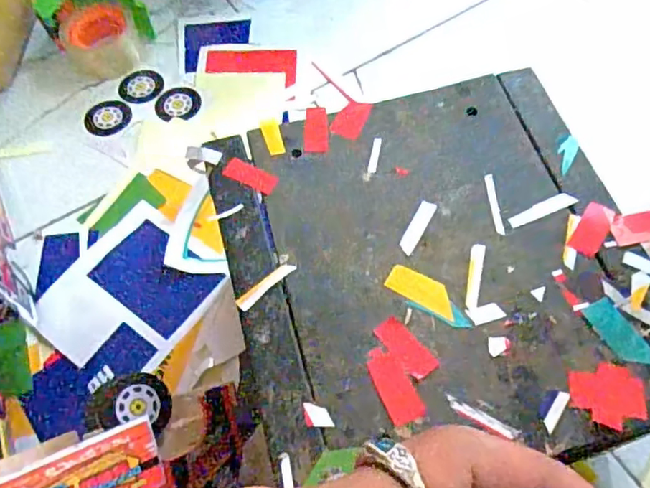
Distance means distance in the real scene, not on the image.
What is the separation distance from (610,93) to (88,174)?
61.2 cm

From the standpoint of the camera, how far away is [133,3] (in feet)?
2.394

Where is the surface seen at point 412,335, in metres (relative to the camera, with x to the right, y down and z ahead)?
(0.055, 0.057, 0.358)

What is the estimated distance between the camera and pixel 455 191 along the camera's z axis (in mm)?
405

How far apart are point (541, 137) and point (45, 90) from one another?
0.597 m

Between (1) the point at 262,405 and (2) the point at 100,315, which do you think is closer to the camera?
(1) the point at 262,405

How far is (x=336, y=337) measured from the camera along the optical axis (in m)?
0.360

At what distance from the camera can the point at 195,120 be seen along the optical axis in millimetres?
691

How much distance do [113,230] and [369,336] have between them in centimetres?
37.7

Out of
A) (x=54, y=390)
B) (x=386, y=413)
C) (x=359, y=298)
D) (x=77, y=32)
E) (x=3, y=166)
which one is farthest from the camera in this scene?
(x=77, y=32)

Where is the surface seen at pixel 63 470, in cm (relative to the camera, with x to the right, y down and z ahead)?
(-15.7, 13.6, 34.5)

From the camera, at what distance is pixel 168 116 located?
69.4 cm

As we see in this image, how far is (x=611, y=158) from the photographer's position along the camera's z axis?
64.6 cm

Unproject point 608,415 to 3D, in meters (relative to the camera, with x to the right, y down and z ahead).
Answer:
(0.162, 0.098, 0.327)

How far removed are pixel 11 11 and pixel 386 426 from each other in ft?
2.145

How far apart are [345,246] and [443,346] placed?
0.093 metres

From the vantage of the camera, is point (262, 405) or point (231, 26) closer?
point (262, 405)

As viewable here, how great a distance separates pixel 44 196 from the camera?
0.639 meters

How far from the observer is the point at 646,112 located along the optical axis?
0.645 meters

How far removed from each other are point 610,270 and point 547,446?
124 mm

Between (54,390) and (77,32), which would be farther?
(77,32)

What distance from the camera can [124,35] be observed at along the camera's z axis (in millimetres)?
727

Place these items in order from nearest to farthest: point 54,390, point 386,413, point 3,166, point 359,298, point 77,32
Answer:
point 386,413 < point 359,298 < point 54,390 < point 3,166 < point 77,32
